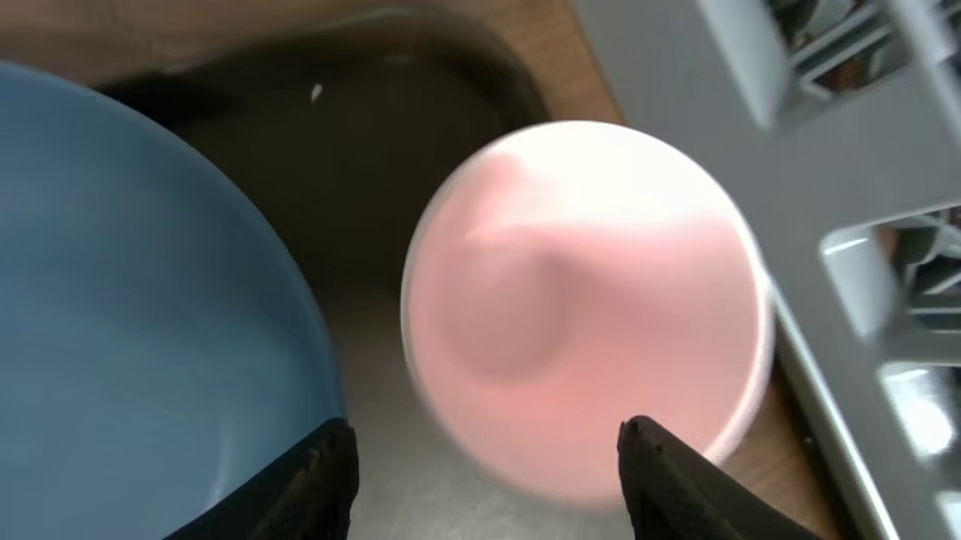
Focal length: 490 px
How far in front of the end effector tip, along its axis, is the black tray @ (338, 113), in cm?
11.2 cm

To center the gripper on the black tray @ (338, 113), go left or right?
Left

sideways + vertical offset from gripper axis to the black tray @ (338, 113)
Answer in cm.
5.2 cm left / 4.6 cm up

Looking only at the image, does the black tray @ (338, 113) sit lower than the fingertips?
No

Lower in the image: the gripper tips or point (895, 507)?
Point (895, 507)

